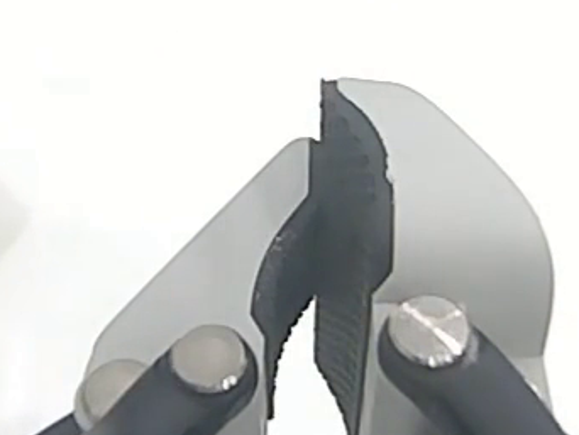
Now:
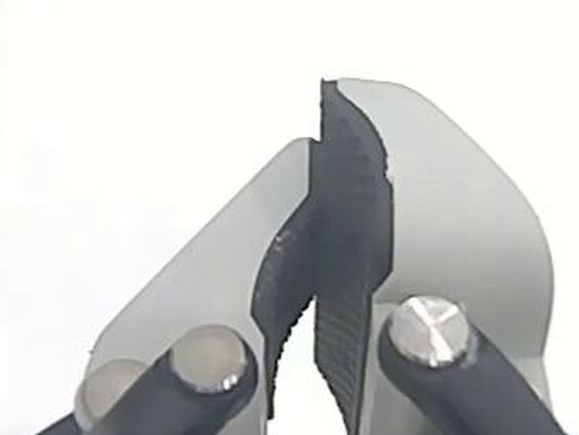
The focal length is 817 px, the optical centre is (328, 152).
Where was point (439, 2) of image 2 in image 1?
[534, 63]
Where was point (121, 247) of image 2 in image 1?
hidden
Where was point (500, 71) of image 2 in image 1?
out of view
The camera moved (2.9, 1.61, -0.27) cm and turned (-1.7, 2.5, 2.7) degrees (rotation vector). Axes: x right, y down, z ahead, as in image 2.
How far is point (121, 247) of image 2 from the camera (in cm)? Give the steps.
Match in image 1: hidden, so can't triangulate
Estimated depth: about 33.3 cm
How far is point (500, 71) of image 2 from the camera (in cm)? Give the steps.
Match in image 1: out of view, so can't triangulate
Estimated depth: about 41.6 cm
